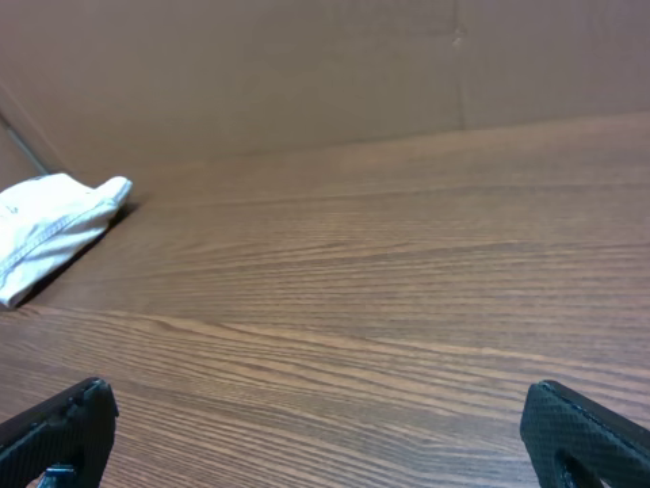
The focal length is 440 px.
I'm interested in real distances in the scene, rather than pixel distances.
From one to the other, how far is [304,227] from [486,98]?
0.291 meters

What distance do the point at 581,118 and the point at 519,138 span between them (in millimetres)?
81

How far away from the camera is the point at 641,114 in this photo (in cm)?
50.2

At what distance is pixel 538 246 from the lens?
0.368 meters

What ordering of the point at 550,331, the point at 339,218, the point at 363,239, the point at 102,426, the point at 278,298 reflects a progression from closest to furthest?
1. the point at 102,426
2. the point at 550,331
3. the point at 278,298
4. the point at 363,239
5. the point at 339,218

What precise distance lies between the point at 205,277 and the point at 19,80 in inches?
25.82

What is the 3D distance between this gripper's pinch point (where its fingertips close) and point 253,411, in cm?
23.3

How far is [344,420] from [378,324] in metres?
0.084

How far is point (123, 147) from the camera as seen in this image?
2.703ft

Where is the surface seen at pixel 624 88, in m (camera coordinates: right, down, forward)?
(0.344, -0.178, 0.503)

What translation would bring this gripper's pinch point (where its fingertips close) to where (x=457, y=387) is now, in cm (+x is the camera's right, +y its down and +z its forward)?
(8.6, 5.6, 18.6)

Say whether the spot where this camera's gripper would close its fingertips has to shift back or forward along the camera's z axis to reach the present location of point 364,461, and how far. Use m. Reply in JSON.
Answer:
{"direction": "forward", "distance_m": 0.162}

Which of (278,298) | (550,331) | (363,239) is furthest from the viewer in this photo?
(363,239)

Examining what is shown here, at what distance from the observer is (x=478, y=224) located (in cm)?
41.4

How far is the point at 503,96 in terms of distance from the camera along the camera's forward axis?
55.1 centimetres

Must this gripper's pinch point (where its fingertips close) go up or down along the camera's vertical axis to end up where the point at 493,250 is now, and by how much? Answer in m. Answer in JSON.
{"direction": "up", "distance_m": 0.029}

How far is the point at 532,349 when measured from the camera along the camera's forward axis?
0.946 ft

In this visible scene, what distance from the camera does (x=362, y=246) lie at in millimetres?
435

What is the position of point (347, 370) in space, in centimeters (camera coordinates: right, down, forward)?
(1.6, 9.0, 31.5)

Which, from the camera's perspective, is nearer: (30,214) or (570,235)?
(570,235)

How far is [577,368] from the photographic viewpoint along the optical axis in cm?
26.9

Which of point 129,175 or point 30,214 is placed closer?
point 30,214

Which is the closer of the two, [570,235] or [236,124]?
[570,235]

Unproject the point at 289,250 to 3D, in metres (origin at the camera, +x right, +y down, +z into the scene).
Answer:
(-0.038, 0.006, 0.465)

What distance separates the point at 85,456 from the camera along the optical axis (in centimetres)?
8.4

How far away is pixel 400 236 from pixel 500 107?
0.259 meters

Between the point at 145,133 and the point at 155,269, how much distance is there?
1.250 feet
